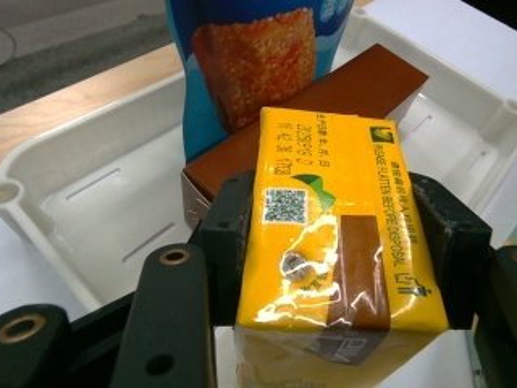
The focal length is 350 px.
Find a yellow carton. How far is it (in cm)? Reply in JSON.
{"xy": [341, 311], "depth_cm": 7.1}
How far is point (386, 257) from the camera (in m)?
0.079
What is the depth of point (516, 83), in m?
0.378
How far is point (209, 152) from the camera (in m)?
0.173
